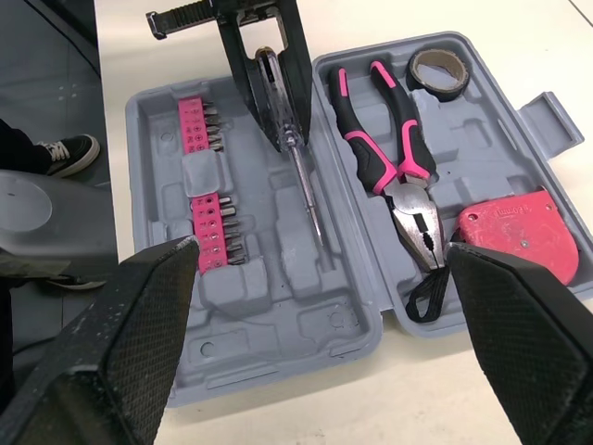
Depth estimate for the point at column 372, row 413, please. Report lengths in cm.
18.3 centimeters from the camera.
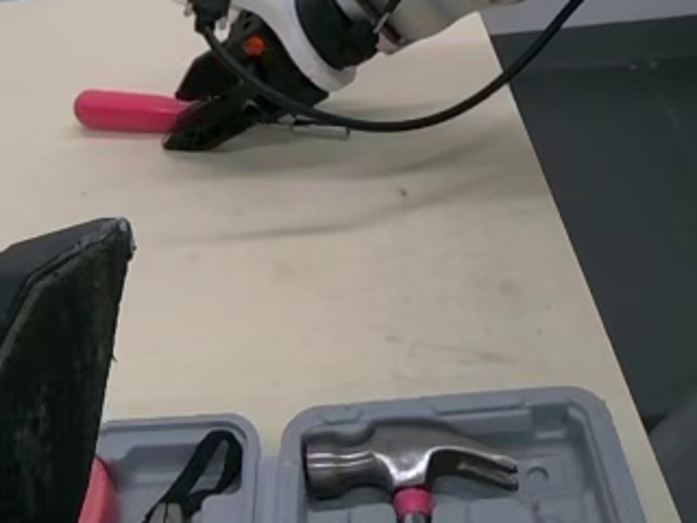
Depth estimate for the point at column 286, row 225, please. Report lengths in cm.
43.4 centimeters from the camera.
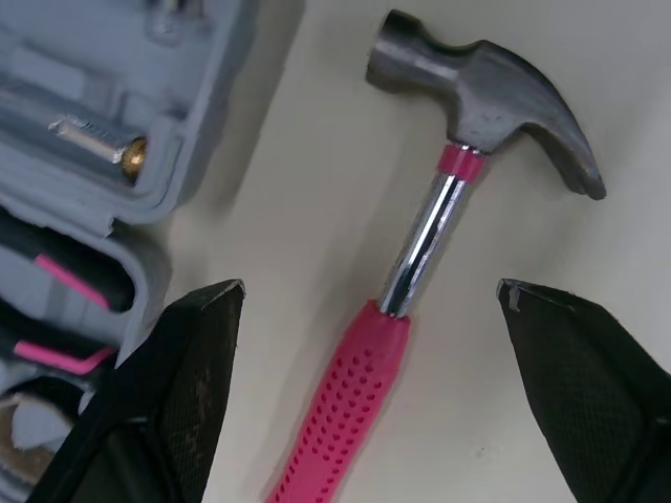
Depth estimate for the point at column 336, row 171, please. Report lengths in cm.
12.8 centimeters from the camera.
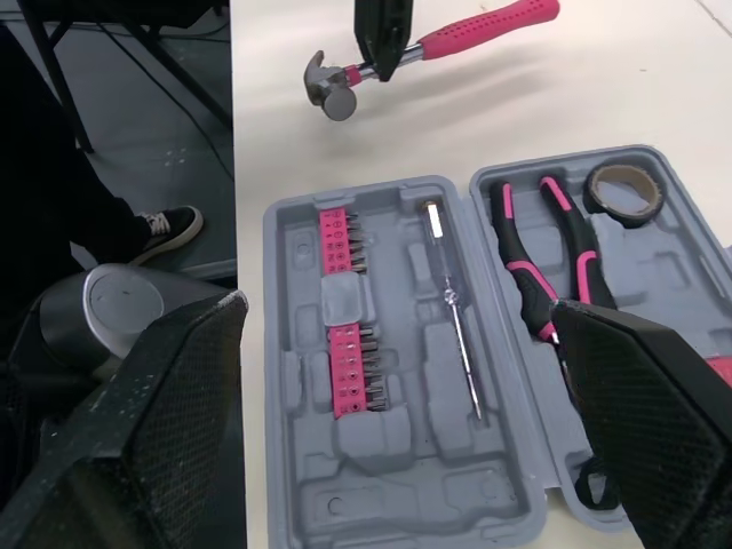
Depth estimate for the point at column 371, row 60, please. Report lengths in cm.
28.1 centimeters from the camera.
